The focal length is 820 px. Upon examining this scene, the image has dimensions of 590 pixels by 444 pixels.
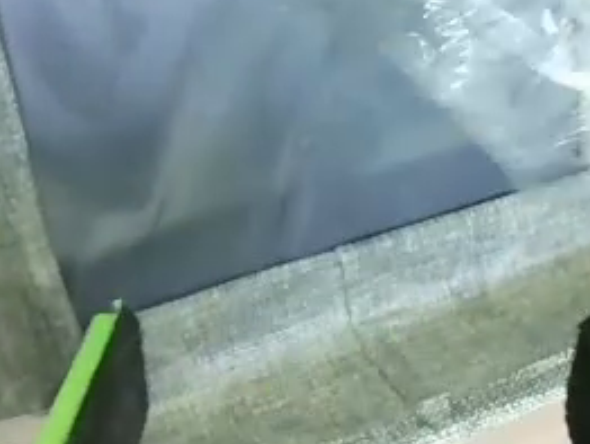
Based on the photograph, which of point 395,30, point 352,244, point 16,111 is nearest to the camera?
point 16,111

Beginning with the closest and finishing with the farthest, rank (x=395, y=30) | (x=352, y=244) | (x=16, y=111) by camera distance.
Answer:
(x=16, y=111), (x=395, y=30), (x=352, y=244)

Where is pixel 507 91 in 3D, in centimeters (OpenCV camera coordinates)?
(8.1, -4.9, 30.3)

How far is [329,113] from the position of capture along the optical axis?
284 mm

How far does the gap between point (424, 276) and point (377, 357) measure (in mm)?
41

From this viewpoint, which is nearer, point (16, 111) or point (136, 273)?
point (16, 111)

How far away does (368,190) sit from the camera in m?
0.300

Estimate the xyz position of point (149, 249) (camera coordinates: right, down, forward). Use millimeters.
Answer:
(-50, 10, 280)

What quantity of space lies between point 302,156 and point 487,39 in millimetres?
82

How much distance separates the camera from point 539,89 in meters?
0.307

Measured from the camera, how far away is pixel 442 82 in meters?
0.293

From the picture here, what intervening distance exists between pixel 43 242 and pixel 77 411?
6.22 inches

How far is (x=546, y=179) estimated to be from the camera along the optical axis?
1.064 feet

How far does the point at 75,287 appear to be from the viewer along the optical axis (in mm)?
275

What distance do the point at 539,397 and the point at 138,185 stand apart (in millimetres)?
150

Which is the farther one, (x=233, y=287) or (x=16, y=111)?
(x=233, y=287)

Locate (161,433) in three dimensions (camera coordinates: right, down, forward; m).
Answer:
(-0.046, 0.073, 0.271)

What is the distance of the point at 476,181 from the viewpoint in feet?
1.030

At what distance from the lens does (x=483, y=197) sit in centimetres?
31.8

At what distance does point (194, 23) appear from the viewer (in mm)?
257

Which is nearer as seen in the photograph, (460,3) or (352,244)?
(460,3)

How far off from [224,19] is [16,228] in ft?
0.317

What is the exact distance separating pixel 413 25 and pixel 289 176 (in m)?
0.069
